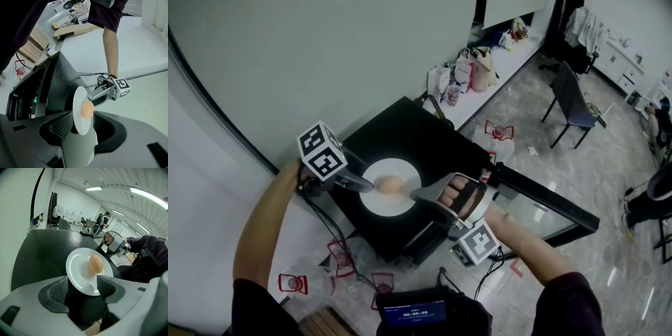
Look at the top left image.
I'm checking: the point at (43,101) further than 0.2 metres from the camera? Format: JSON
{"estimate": false}
